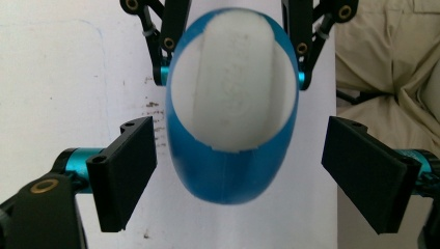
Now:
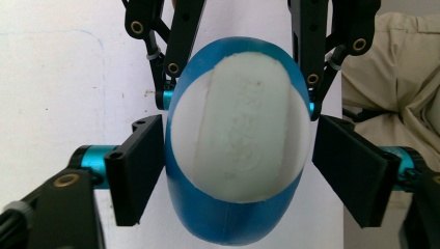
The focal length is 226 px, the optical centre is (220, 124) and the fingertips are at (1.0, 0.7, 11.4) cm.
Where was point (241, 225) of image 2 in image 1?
[238, 181]
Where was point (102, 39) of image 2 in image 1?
[101, 28]
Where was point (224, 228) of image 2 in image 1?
[223, 184]
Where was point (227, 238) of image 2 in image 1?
[226, 195]
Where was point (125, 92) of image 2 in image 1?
[125, 80]
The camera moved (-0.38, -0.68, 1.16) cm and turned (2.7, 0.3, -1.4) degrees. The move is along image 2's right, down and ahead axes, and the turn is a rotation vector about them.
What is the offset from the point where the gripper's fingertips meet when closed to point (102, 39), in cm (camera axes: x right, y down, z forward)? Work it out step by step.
Same point in image 1: (101, 28)
Lens distortion: small
With the camera's turn undone = (101, 28) rotated by (-2.7, -0.3, 1.4) degrees = (104, 37)
Disparity in x = 104 - 102 = 2 px, too small to triangulate
Depth: about 29.1 cm
Right of the camera = (x - centre x) * depth / focal length = (102 - 220) * 29.1 / 226 = -15.2 cm
Down from the camera = (y - centre y) * depth / focal length = (39 - 124) * 29.1 / 226 = -10.9 cm
Offset = (right, down, depth) - fingertips = (-15.2, -10.9, 29.1) - (1.0, 0.7, 11.4) = (-16.2, -11.6, 17.7) cm
Is that point where the fingertips would close? no
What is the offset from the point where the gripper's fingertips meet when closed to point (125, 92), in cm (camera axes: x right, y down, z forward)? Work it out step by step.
Same point in image 1: (125, 80)
Lens distortion: small
With the camera's turn undone = (125, 80) rotated by (-2.7, -0.3, 1.4) degrees = (125, 89)
Disparity in y = 89 - 92 = -3 px, too small to triangulate
Depth: about 28.9 cm
Right of the camera = (x - centre x) * depth / focal length = (125 - 220) * 28.9 / 226 = -12.1 cm
Down from the camera = (y - centre y) * depth / focal length = (92 - 124) * 28.9 / 226 = -4.1 cm
Offset = (right, down, depth) - fingertips = (-12.1, -4.1, 28.9) - (1.0, 0.7, 11.4) = (-13.1, -4.8, 17.5) cm
Is that point where the fingertips would close? no
